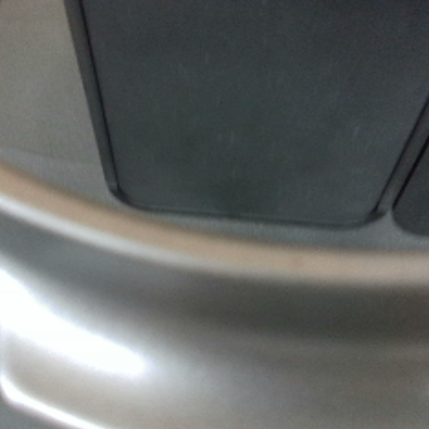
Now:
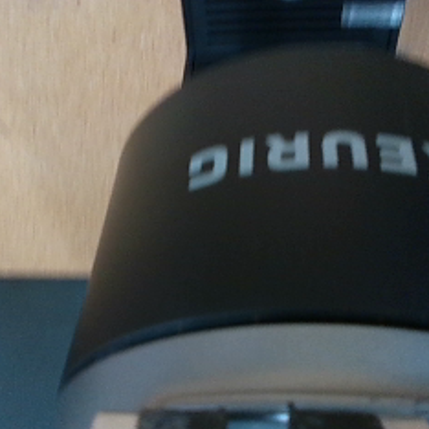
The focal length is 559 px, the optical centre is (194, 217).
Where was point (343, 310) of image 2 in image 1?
out of view
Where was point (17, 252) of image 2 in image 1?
out of view
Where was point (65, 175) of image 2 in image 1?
out of view
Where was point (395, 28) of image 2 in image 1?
out of view
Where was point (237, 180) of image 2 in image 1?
out of view
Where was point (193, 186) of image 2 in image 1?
out of view
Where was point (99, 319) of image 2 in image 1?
out of view
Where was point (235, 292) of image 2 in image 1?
out of view
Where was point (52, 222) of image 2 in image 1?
out of view
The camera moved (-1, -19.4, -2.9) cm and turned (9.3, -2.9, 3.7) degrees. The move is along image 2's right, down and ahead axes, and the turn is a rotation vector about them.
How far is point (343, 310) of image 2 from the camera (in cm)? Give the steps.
Match in image 1: out of view, so can't triangulate
Depth by eye ≈ 8.5 cm
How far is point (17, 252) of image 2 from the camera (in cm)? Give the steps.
Match in image 1: out of view, so can't triangulate
Depth by eye ≈ 54.5 cm
